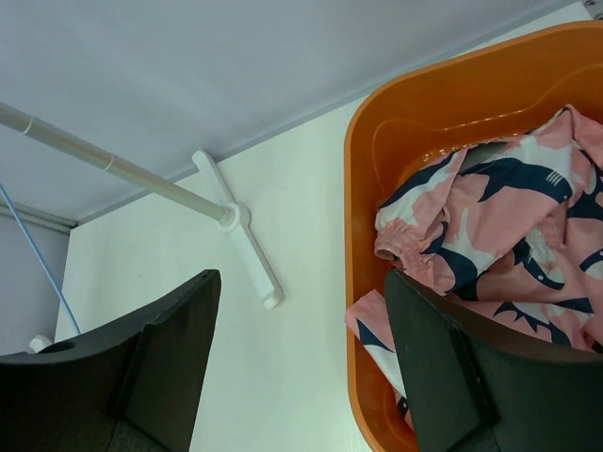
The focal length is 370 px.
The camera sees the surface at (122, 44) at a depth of 50.6 cm.
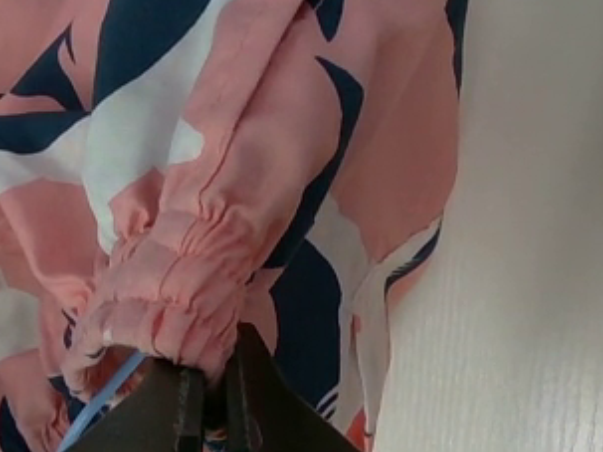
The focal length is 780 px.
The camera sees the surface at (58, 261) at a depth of 22.1 cm.
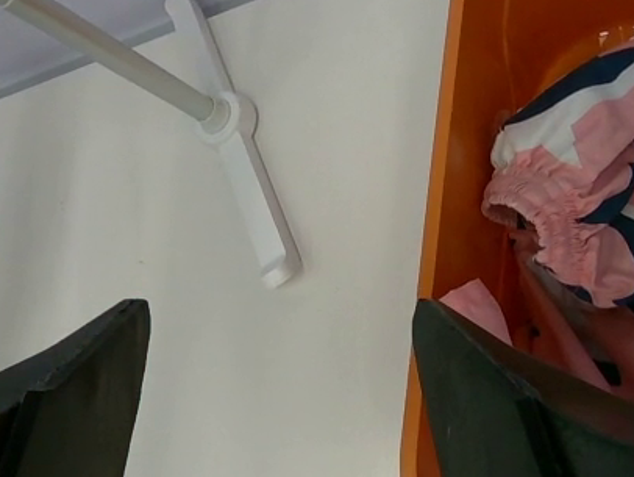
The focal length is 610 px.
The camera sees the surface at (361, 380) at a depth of 48.1 cm.
